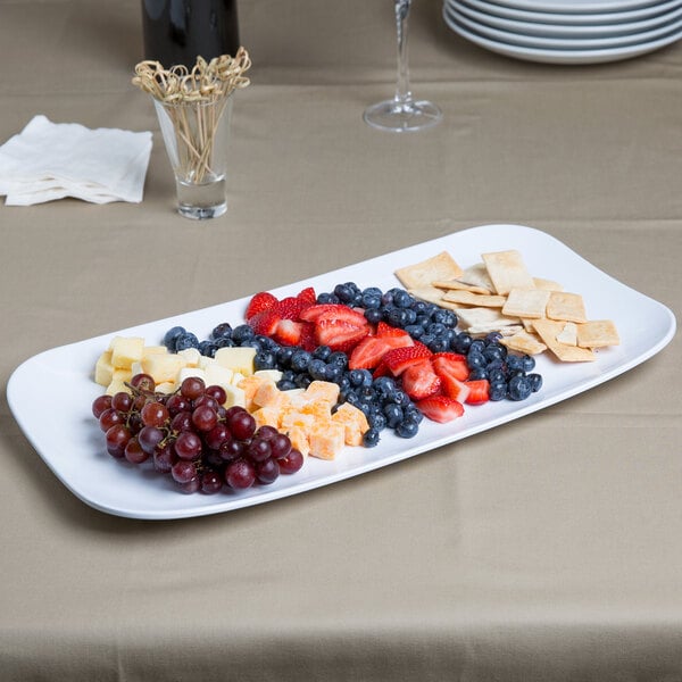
max dimension of the red strawberry slice at x=333, y=314 ... 0.04 m
the wooden pick bundle at x=194, y=102 distance from lens ... 1.34 m
